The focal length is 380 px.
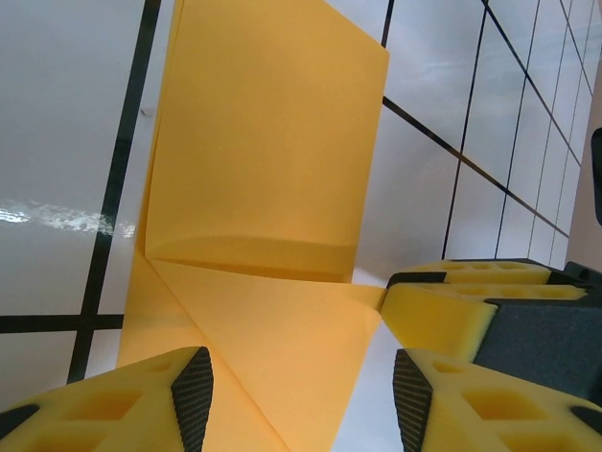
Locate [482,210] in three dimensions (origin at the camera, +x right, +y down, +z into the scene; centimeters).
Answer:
(13.3, -1.1, 27.8)

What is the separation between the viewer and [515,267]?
0.158 m

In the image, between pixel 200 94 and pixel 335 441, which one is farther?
pixel 335 441

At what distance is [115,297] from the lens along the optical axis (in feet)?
0.323

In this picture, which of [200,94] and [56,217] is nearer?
[56,217]

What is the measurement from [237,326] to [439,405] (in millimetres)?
77

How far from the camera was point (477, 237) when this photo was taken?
0.911 feet

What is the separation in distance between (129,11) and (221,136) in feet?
0.129

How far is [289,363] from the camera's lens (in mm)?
148

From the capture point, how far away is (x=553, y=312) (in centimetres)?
10.8

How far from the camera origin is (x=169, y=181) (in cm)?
10.5

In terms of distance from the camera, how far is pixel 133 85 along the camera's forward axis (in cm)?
9.6

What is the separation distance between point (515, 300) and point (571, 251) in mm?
548

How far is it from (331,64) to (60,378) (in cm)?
13.4

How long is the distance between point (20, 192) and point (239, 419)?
10.0 centimetres

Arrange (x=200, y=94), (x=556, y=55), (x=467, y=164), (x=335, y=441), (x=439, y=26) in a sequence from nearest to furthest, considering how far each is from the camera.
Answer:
(x=200, y=94) < (x=335, y=441) < (x=439, y=26) < (x=467, y=164) < (x=556, y=55)

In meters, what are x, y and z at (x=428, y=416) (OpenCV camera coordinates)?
(0.024, 0.036, 0.071)

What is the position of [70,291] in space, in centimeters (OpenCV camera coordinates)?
(-5.6, 1.6, 9.1)

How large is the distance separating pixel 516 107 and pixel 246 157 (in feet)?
0.902

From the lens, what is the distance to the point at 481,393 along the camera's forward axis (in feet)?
0.230

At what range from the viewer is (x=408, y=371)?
0.271 feet

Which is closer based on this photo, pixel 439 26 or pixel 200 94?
pixel 200 94

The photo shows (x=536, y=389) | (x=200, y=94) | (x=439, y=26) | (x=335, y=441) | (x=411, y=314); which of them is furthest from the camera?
(x=439, y=26)
